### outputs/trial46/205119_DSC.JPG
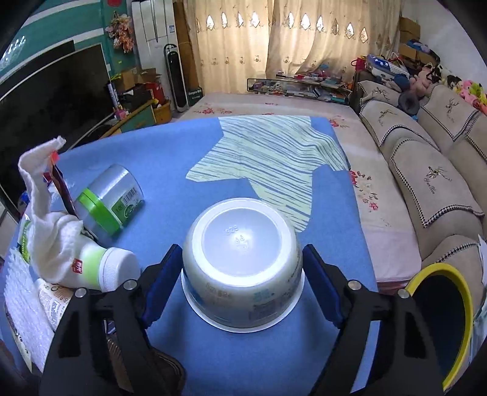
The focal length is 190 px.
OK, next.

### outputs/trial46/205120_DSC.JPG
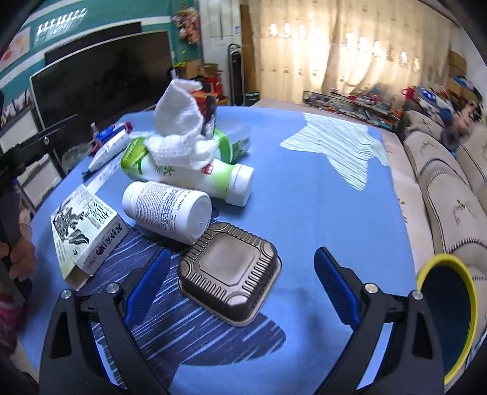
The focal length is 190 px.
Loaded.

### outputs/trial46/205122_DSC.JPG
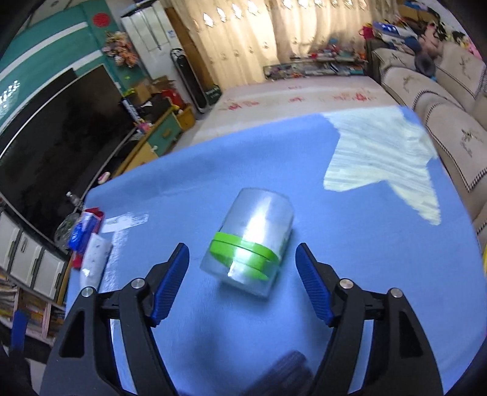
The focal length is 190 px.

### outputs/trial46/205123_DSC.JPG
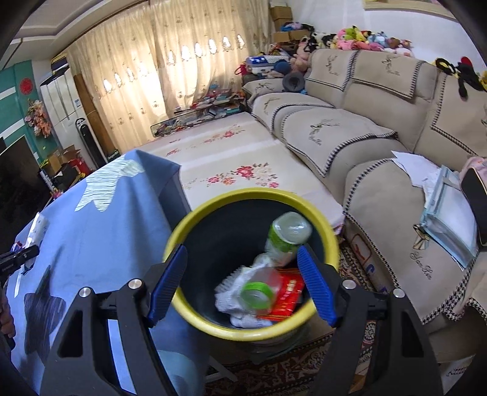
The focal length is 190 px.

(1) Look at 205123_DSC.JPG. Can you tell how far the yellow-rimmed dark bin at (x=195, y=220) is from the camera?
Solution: About 29.6 cm.
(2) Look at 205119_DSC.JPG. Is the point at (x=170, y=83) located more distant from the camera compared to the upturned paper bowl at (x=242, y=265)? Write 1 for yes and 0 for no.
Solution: 1
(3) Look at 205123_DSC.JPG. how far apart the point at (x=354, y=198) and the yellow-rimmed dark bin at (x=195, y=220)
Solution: Just about 63.3 cm.
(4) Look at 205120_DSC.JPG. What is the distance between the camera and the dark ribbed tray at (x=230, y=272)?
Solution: I'd say 12.2 cm.
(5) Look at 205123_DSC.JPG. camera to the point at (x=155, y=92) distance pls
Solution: That's 219.3 cm.
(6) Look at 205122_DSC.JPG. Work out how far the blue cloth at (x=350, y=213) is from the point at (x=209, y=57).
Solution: I get 278.8 cm.
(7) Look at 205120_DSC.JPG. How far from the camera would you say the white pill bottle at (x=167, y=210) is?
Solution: Maybe 14.4 cm.
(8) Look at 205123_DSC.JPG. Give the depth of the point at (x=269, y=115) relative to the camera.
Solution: 144.3 cm from the camera.
